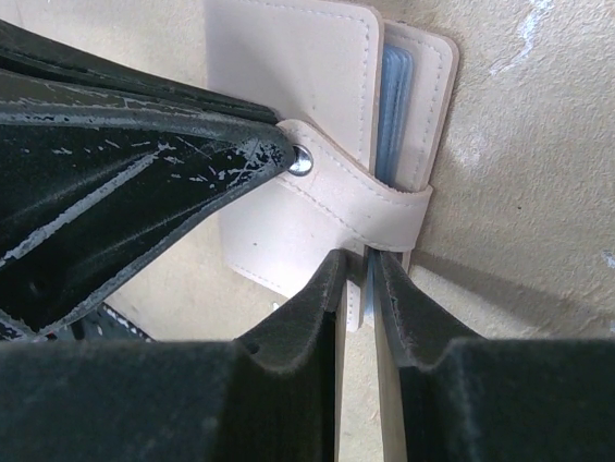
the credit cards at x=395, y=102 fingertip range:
5.0 cm.
